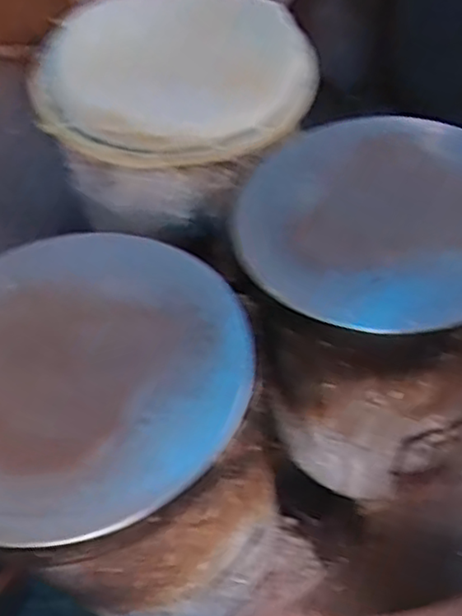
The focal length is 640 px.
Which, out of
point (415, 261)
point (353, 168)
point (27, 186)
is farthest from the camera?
point (27, 186)

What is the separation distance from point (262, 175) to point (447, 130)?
26.4cm

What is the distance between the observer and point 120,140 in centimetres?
93.5

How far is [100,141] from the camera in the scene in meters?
0.945

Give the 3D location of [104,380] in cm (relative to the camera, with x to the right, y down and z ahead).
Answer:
(-13.0, 7.9, 67.7)

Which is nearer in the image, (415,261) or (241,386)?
(241,386)

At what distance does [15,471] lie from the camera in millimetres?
596

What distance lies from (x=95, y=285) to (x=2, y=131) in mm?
590

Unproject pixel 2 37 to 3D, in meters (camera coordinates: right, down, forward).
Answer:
(-0.377, -0.445, 1.179)

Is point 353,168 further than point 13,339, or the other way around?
point 353,168

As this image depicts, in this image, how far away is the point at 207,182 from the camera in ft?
3.057

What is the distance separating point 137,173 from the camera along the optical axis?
0.929 metres

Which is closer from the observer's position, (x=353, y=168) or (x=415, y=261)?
(x=415, y=261)

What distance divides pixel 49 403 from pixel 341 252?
36.8cm

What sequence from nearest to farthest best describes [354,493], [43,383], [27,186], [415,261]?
1. [43,383]
2. [415,261]
3. [354,493]
4. [27,186]

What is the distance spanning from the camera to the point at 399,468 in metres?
0.932

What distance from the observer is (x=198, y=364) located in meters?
0.676

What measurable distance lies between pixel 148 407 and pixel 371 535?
883mm

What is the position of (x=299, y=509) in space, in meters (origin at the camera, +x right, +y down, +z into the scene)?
(0.152, 0.450, 1.363)

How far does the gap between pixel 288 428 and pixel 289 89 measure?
1.719ft

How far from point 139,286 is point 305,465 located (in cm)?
50.1

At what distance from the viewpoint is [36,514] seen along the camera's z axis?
57.1cm

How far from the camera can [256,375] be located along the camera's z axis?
2.163 feet
